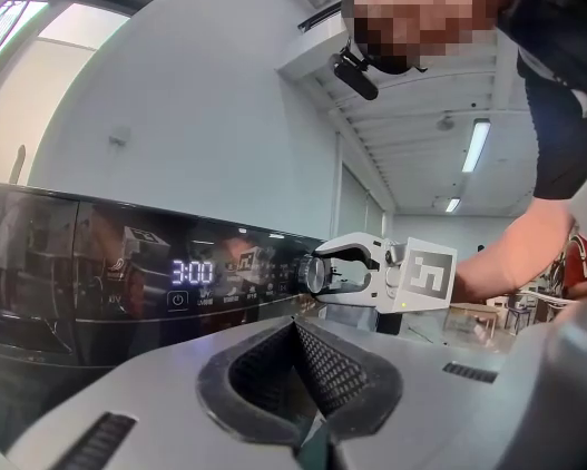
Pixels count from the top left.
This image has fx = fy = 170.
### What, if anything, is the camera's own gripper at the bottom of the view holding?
The camera's own gripper is not holding anything.

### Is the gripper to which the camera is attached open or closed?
It appears closed.

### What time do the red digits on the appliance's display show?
The digits are white; they show 3:00.

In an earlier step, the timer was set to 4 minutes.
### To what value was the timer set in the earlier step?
4 minutes.

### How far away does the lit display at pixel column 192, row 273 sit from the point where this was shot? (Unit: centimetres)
14 cm

